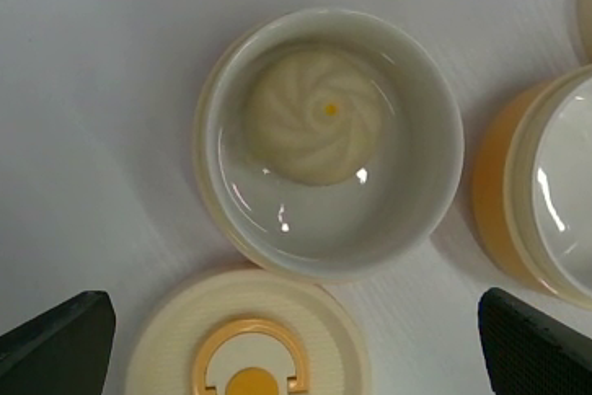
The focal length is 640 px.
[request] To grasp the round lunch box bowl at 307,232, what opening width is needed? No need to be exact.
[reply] around 11 centimetres
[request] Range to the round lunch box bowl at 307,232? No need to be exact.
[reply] around 30 centimetres
